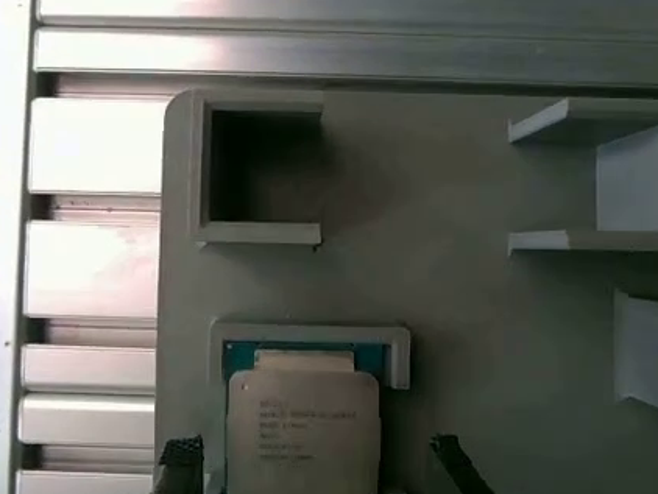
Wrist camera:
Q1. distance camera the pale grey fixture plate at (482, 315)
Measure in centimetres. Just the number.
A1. 19.6

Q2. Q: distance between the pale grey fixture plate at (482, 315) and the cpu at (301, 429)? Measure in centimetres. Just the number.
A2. 6.6

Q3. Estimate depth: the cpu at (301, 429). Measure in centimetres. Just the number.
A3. 17.6

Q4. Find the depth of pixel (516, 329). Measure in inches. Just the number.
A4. 7.8

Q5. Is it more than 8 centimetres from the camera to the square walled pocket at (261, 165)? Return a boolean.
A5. True

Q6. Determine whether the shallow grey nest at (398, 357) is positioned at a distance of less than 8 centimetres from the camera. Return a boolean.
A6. False

